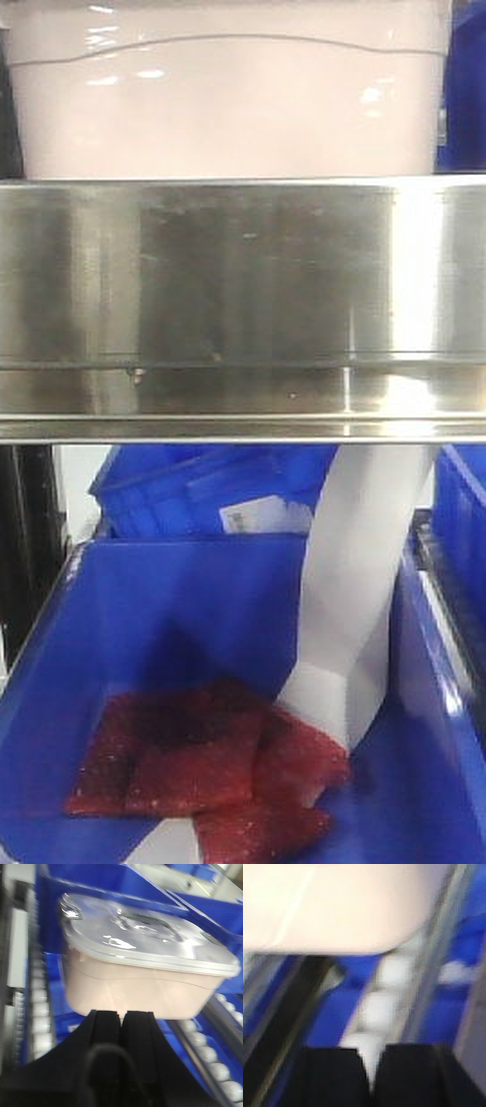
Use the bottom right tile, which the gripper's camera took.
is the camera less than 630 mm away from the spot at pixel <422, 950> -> Yep.
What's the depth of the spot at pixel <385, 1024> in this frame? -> 399 mm.
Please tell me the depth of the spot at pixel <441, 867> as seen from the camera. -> 393 mm.
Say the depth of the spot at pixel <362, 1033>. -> 397 mm.
